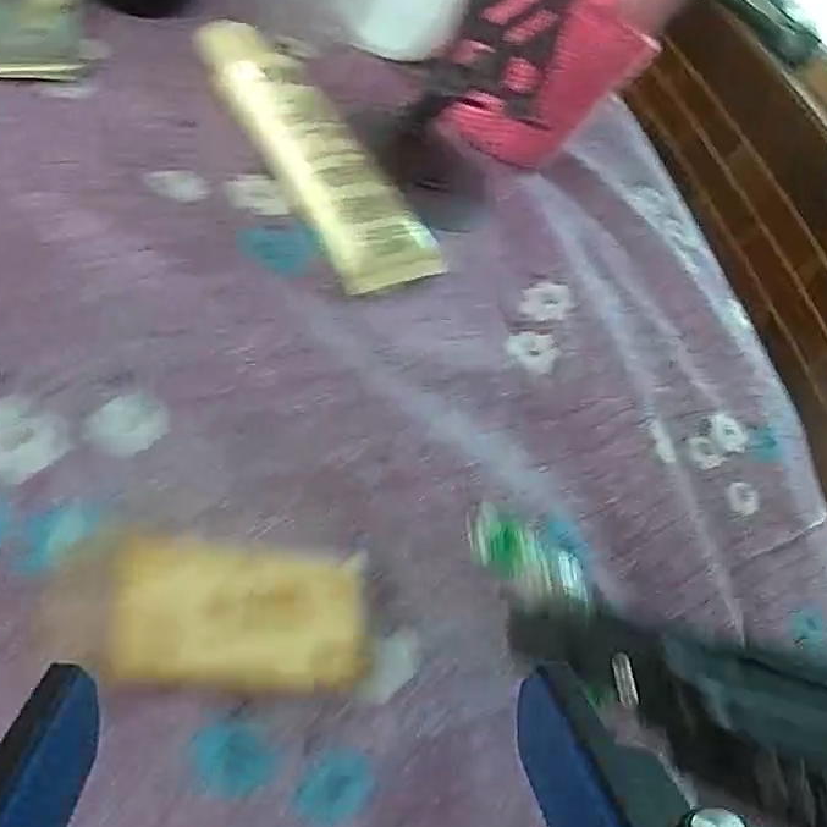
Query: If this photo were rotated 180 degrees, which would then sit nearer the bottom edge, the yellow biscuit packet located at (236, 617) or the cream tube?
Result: The cream tube.
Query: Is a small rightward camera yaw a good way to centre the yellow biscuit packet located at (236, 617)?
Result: No.
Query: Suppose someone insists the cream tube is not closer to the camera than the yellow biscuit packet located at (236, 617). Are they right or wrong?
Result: Right.
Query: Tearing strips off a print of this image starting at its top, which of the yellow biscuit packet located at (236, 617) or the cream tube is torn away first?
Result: The cream tube.
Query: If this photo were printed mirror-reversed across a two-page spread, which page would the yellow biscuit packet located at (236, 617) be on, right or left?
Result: Right.
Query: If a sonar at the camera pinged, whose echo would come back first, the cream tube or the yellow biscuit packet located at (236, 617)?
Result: The yellow biscuit packet.
